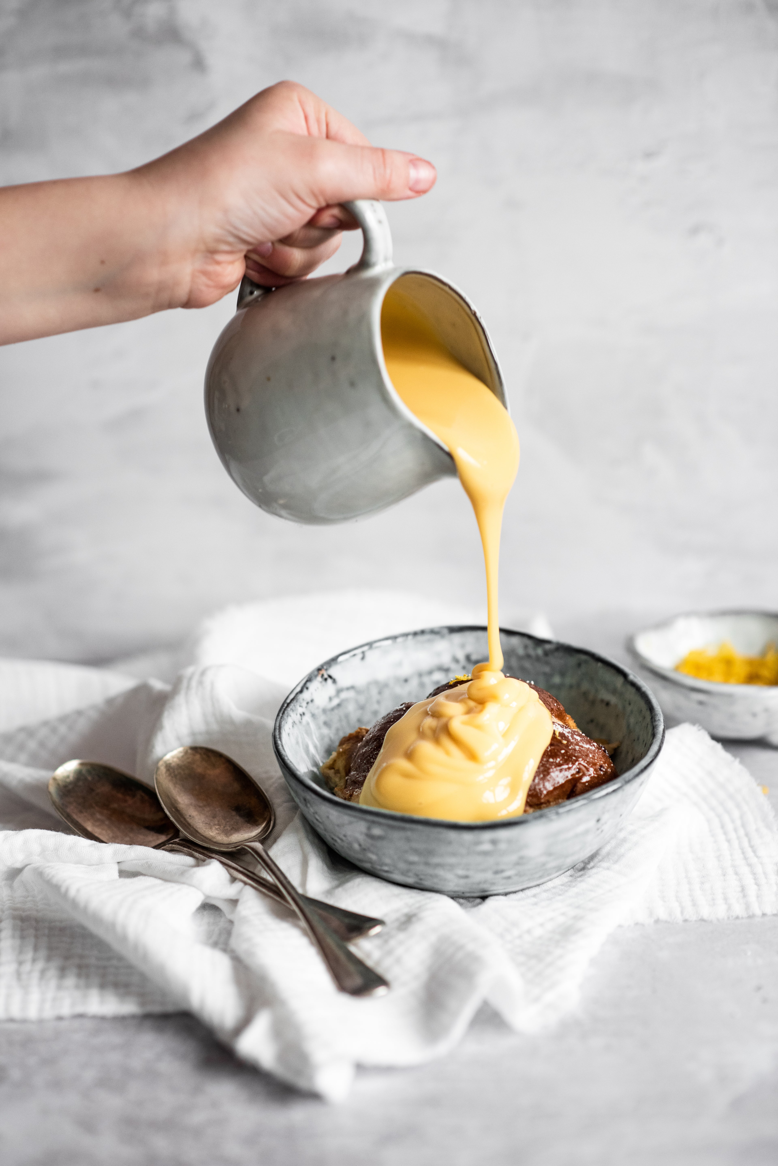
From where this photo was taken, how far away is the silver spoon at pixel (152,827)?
66 centimeters.
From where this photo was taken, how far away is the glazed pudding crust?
59 centimeters.
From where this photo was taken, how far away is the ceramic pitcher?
54 centimeters.
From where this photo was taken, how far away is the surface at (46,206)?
60 centimeters.
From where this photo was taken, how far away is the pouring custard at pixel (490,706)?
61 centimeters.
